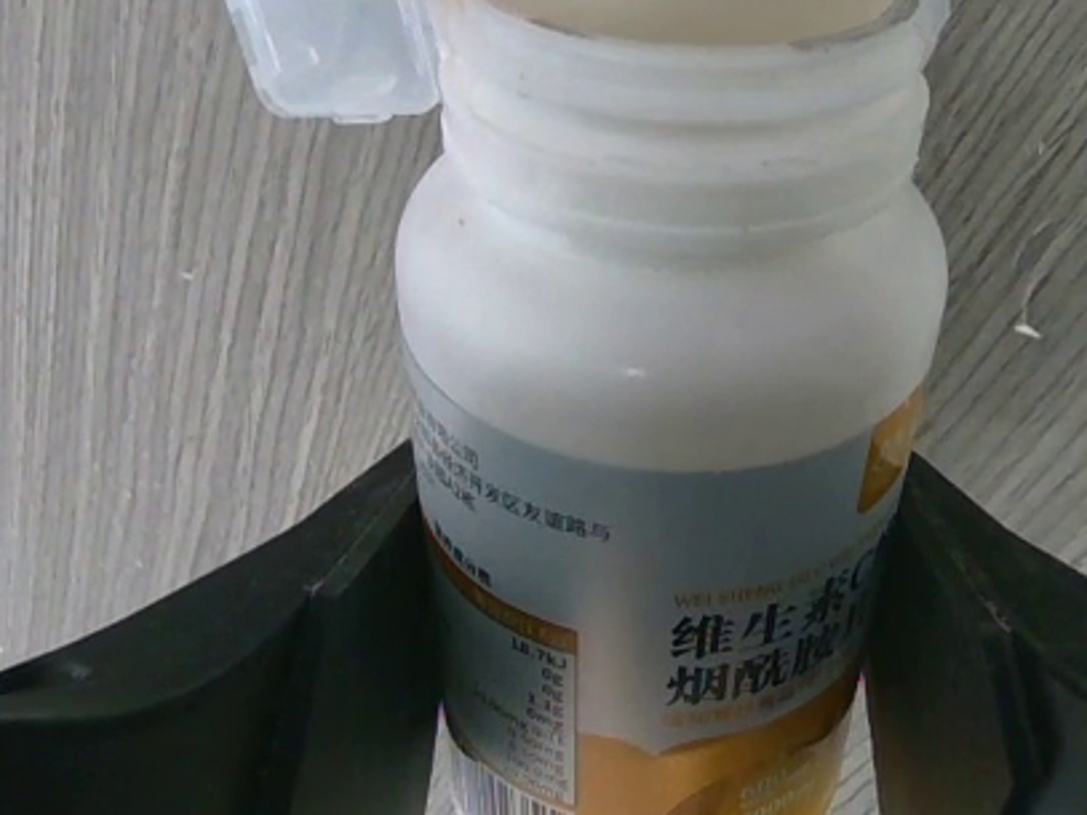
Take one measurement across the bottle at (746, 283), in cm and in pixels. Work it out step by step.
Actual span ≈ 4.6 cm
Edge pixels: (402, 321), (947, 262)
Apparent span = √((947 - 402)² + (321 - 262)²) = 548 px
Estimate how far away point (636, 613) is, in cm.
9.7
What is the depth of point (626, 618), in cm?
9.8
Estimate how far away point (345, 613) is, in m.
0.09
